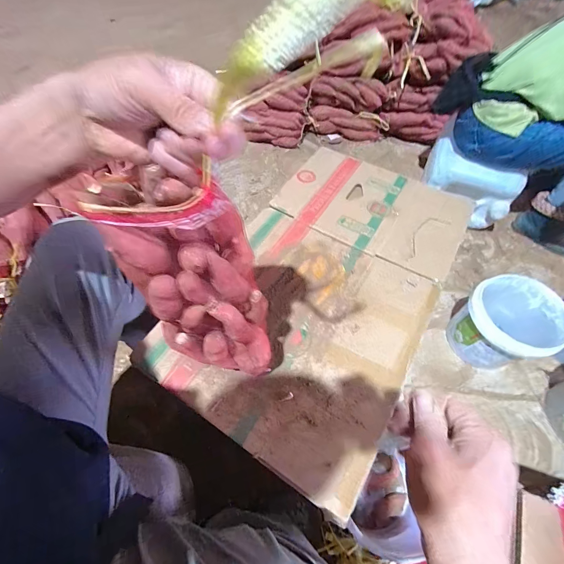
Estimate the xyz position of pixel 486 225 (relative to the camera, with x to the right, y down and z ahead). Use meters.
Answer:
(0.748, -0.205, 1.124)

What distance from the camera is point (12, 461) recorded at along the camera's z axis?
0.315 m

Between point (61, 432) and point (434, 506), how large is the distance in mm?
417

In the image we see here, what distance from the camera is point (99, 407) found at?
46.5cm

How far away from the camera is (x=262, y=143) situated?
1.462 metres

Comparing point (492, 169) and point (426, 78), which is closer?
point (492, 169)

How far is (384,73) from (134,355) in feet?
4.993

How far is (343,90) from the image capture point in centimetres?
136.5

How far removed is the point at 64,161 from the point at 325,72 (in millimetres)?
1385

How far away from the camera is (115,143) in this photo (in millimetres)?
229

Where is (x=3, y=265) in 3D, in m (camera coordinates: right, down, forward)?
(-0.540, -0.031, 0.546)

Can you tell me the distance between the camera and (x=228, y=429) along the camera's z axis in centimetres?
46.9

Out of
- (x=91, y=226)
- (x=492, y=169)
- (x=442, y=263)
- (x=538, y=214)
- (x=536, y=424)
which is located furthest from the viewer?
(x=538, y=214)

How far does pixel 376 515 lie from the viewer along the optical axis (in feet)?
2.149

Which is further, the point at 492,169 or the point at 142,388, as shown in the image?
the point at 492,169

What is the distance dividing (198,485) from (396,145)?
1.565 meters

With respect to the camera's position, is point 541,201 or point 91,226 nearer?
point 91,226

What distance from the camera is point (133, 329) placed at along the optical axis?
623 mm

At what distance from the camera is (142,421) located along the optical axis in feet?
2.474

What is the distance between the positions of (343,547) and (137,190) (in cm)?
73.5

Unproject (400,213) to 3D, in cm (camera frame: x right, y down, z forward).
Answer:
(29.1, -16.9, 74.8)

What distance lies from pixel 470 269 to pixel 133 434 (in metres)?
1.184

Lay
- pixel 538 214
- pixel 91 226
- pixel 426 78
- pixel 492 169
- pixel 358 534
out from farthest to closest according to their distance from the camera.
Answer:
pixel 426 78 > pixel 538 214 > pixel 492 169 > pixel 358 534 > pixel 91 226
